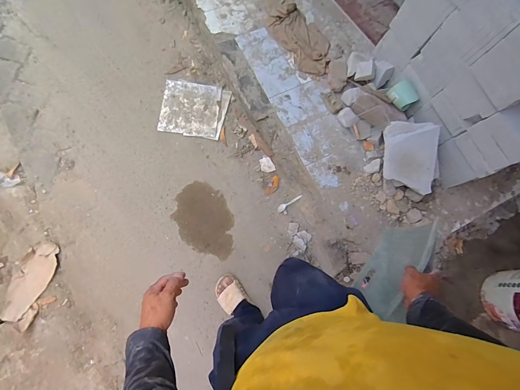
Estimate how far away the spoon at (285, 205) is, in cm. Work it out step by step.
Opposite edges: (278, 212), (300, 195)
Actual span parallel to the image plane ≈ 14.2 cm
Apparent span = √((300 − 278)² + (212 − 195)²) = 28 px
Focal length ≈ 290 px
Distance = focal length × actual span / apparent span = 290 × 14.2 / 28 = 147.1 cm
